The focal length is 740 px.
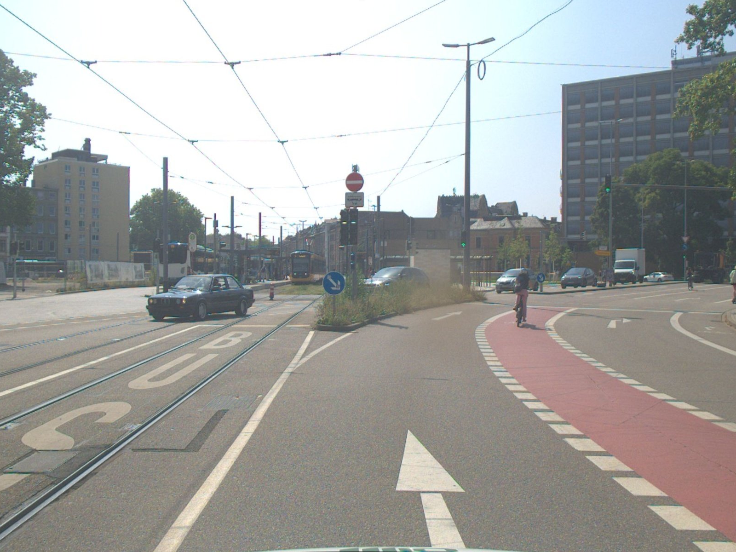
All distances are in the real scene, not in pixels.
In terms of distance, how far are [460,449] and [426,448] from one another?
299 mm

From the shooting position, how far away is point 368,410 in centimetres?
807

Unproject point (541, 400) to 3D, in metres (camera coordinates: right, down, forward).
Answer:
(2.09, 1.44, 9.02)

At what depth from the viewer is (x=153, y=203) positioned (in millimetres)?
40596

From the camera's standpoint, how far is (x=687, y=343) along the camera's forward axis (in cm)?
1721

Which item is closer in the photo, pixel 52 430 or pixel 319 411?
pixel 52 430

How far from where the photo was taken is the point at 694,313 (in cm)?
2873

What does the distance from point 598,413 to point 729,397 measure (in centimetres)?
249

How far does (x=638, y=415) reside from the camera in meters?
8.22

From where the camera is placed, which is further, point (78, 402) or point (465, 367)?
point (465, 367)

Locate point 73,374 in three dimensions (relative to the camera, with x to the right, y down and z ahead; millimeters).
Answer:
(-4111, 1309, 10321)

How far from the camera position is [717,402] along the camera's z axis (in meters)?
9.03

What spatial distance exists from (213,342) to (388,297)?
38.3 ft

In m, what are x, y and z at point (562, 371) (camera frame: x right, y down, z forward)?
(3.04, 1.43, 11.68)

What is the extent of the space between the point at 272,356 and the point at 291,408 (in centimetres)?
485

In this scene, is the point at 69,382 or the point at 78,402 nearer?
the point at 78,402

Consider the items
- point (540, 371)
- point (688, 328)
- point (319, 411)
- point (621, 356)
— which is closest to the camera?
point (319, 411)

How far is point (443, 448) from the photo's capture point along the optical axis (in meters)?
6.34

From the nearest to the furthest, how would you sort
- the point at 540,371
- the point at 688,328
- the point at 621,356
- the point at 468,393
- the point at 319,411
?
the point at 319,411, the point at 468,393, the point at 540,371, the point at 621,356, the point at 688,328

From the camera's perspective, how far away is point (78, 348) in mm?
13815

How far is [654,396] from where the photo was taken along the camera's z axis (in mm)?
9471

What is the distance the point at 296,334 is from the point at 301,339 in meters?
1.24

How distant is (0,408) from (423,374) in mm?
5690
